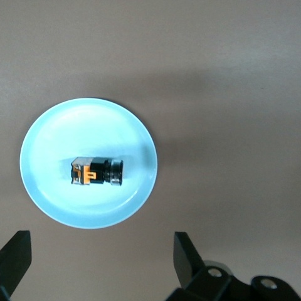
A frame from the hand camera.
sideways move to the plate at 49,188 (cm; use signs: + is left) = +8.7
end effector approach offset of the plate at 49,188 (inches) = 7.3
